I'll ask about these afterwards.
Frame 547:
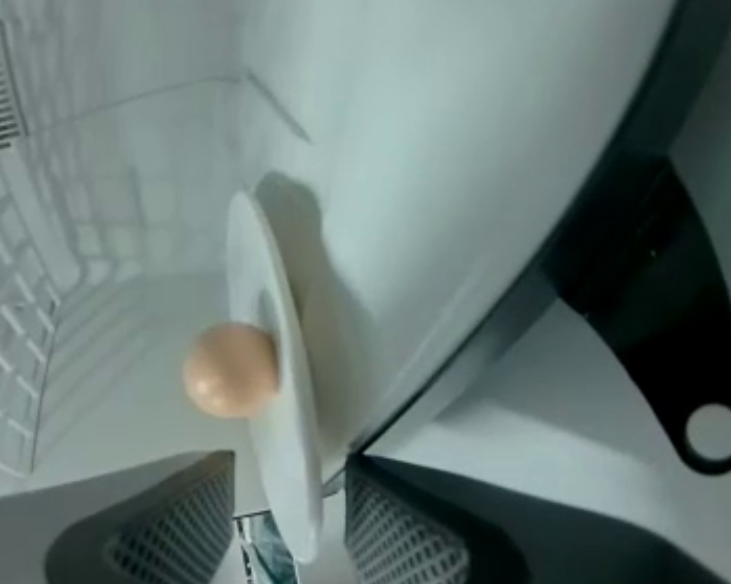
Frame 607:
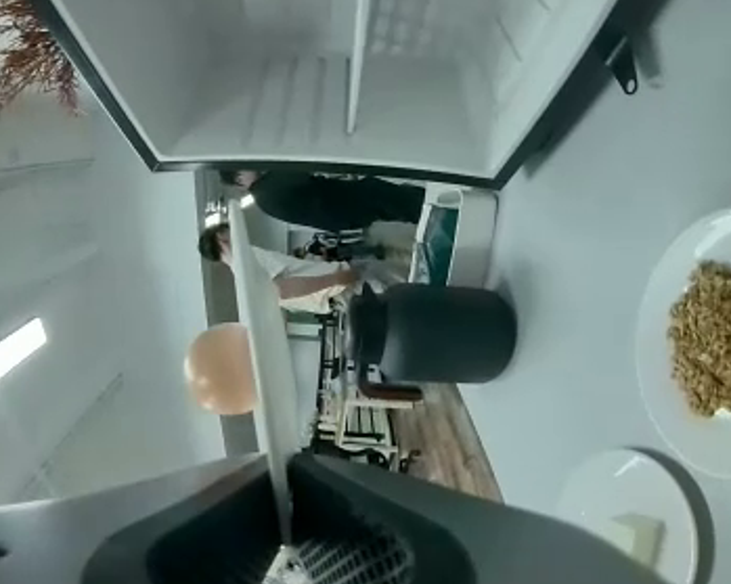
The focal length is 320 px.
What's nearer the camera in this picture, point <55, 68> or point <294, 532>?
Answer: point <294, 532>
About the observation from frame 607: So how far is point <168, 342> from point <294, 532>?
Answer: 345.1cm
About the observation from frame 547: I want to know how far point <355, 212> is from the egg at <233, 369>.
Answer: 7.8cm
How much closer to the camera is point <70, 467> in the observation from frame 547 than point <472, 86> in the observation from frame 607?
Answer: 25.8cm
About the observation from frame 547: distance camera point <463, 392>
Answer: 13.1cm
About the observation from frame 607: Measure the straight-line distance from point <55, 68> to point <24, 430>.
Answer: 296.4cm
